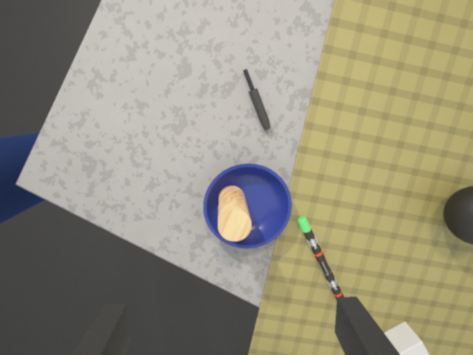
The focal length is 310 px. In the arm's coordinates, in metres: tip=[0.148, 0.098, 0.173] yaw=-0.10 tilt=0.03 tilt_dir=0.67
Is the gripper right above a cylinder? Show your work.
Cylinder: pixel (233, 214)
Going straight down, the gripper lands at: (228, 224)
Error right in the image ≈ 0.003 m
Error up in the image ≈ 0.006 m
Image right, in the arm's axes = (cos(yaw), sin(yaw)) = (cos(-0.10), sin(-0.10)) = (0.995, -0.100)
Image up, in the arm's axes = (-sin(yaw), cos(yaw)) = (0.100, 0.995)
Move = error right × image right + error up × image up = 0.003 × (0.995, -0.100) + 0.006 × (0.100, 0.995) = (0.004, 0.006) m
Goal = tip + move = (0.148, 0.098) + (0.004, 0.006) = (0.152, 0.104) m
Length of the move = √(0.004² + 0.006²) = 0.007 m
Lined up (within 0.02 m)? 0.007 < 0.02, so yes
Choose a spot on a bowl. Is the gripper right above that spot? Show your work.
Bowl: pixel (260, 202)
Going straight down, the gripper lands at: (228, 224)
Error right in the image ≈ 0.031 m
Error up in the image ≈ -0.007 m (measured in the arm's xy plane; from this camera angle, the point appears above the landing spot)
Image right, in the arm's axes = (cos(yaw), sin(yaw)) = (cos(-0.10), sin(-0.10)) = (0.995, -0.100)
Image up, in the arm's axes = (-sin(yaw), cos(yaw)) = (0.100, 0.995)
Move = error right × image right + error up × image up = 0.031 × (0.995, -0.100) + (-0.007) × (0.100, 0.995) = (0.030, -0.010) m
Goal = tip + move = (0.148, 0.098) + (0.030, -0.010) = (0.178, 0.088) m
Length of the move = √(0.030² + (-0.010)²) = 0.032 m
Lined up (within 0.02 m)? 0.032 ≥ 0.02, so no
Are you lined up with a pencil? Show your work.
Pencil: pixel (320, 257)
Going straight down, the gripper lands at: (228, 224)
Error right in the image ≈ 0.089 m
Error up in the image ≈ -0.062 m
Image right, in the arm's axes = (cos(yaw), sin(yaw)) = (cos(-0.10), sin(-0.10)) = (0.995, -0.100)
Image up, in the arm's axes = (-sin(yaw), cos(yaw)) = (0.100, 0.995)
Move = error right × image right + error up × image up = 0.089 × (0.995, -0.100) + (-0.062) × (0.100, 0.995) = (0.082, -0.071) m
Goal = tip + move = (0.148, 0.098) + (0.082, -0.071) = (0.230, 0.027) m
Length of the move = √(0.082² + (-0.071)²) = 0.108 m
Lined up (within 0.02 m)? 0.108 ≥ 0.02, so no
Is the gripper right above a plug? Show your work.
Plug: pixel (257, 103)
Going straight down, the gripper lands at: (228, 224)
Error right in the image ≈ 0.028 m
Error up in the image ≈ 0.082 m
Image right, in the arm's axes = (cos(yaw), sin(yaw)) = (cos(-0.10), sin(-0.10)) = (0.995, -0.100)
Image up, in the arm's axes = (-sin(yaw), cos(yaw)) = (0.100, 0.995)
Move = error right × image right + error up × image up = 0.028 × (0.995, -0.100) + 0.082 × (0.100, 0.995) = (0.036, 0.079) m
Goal = tip + move = (0.148, 0.098) + (0.036, 0.079) = (0.184, 0.177) m
Length of the move = √(0.036² + 0.079²) = 0.087 m
Lined up (within 0.02 m)? 0.087 ≥ 0.02, so no
